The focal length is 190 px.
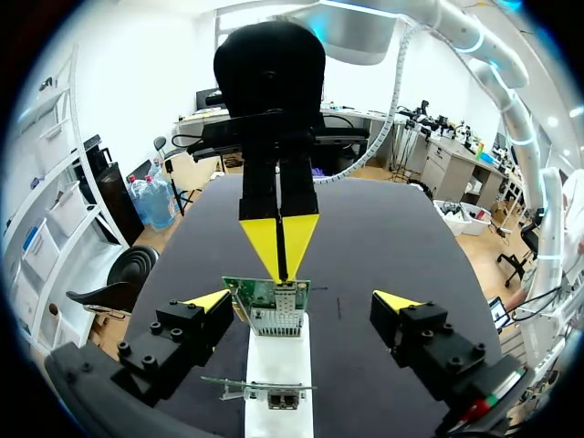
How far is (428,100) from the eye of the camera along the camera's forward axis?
1.928 metres

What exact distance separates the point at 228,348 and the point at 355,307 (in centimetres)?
19.4

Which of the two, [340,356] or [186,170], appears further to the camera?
[186,170]

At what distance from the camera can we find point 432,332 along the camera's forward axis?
57mm

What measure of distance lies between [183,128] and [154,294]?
2.803m

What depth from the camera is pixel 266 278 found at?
29.9 cm

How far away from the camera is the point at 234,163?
8.519 ft

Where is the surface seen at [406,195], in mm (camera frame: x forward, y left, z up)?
(520, -322, 84)

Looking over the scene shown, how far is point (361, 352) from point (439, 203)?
187.7cm

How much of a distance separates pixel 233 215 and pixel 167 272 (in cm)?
19.4

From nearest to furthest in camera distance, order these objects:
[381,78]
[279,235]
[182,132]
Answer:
[279,235]
[381,78]
[182,132]

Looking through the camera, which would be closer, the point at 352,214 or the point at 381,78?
the point at 352,214

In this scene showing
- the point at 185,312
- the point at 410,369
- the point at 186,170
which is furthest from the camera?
the point at 186,170

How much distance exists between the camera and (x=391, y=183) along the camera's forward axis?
569 millimetres

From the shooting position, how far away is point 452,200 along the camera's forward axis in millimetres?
1538

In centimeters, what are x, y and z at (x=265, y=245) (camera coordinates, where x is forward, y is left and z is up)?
(11.3, 2.1, -1.3)

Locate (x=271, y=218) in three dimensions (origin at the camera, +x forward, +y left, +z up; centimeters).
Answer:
(11.1, 1.7, 0.3)

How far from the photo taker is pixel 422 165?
6.264 feet

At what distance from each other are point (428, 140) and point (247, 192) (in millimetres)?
2153

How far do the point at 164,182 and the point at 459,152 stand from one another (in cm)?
274.4

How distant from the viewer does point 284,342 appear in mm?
209

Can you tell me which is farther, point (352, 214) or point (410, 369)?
point (352, 214)

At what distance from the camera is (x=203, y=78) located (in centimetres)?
211.5
